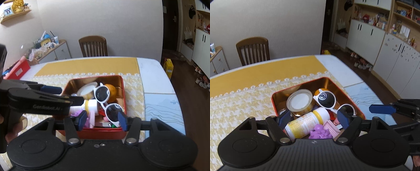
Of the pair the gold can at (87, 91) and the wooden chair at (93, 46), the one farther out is the wooden chair.
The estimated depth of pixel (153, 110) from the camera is 27 centimetres.
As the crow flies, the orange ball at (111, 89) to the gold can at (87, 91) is 8 centimetres.
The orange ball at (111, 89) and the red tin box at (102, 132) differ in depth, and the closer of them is the red tin box.
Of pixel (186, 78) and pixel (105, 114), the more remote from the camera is pixel (186, 78).
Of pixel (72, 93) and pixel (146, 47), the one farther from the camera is pixel (146, 47).
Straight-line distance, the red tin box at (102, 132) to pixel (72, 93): 20 centimetres.
